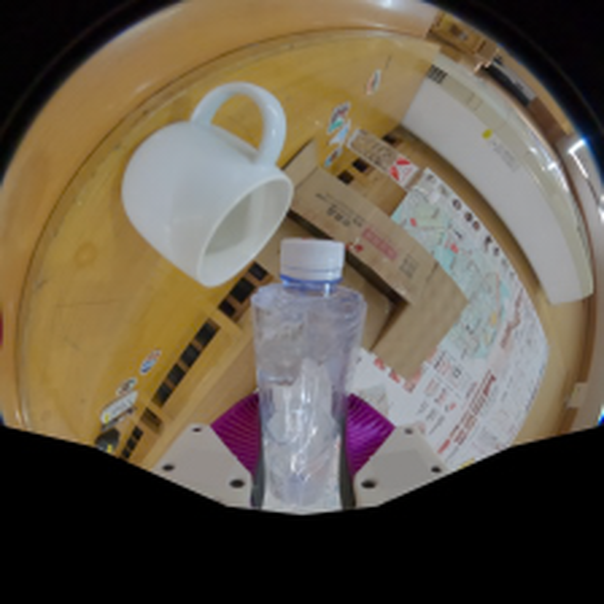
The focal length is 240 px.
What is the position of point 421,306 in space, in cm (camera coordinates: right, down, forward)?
(22.2, 0.9, 40.0)

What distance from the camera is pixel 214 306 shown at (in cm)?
51.2

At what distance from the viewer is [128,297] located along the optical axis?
204mm

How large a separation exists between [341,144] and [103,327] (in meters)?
0.51

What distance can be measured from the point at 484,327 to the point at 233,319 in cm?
80.5

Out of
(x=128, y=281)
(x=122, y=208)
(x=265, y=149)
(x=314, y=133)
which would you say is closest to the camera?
(x=265, y=149)

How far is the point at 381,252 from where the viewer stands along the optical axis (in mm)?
385

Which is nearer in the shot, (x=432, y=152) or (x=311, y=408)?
(x=311, y=408)

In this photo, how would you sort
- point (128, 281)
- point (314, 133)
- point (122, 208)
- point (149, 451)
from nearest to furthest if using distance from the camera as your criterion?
point (122, 208)
point (128, 281)
point (314, 133)
point (149, 451)

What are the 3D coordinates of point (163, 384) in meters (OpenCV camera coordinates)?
(-0.399, 0.238, 0.560)

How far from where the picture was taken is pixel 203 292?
0.40 m

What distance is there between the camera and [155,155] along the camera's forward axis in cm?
9.4

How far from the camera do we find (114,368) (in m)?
0.25

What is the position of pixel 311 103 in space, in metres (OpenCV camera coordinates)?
(0.011, -0.247, 0.216)

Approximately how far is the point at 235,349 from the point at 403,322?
0.40m

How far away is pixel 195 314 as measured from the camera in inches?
17.08

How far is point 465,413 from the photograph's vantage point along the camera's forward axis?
0.59 metres

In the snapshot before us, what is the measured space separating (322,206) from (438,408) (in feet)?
2.17

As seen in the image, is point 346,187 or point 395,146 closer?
point 346,187

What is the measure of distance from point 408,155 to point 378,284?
59.5 cm

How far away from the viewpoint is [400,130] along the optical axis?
66.4 centimetres

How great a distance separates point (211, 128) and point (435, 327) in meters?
0.46
